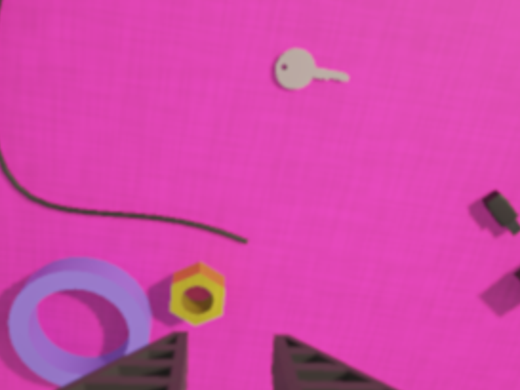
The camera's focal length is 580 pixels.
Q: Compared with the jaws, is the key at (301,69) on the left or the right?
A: right
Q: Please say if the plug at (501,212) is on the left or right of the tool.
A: right
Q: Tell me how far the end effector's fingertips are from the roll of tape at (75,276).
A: 28.9 cm
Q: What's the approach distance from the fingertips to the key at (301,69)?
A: 26.9 cm
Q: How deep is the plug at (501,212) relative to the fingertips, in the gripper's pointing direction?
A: 26.3 cm
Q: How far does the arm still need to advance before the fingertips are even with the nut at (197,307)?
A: 26.4 cm
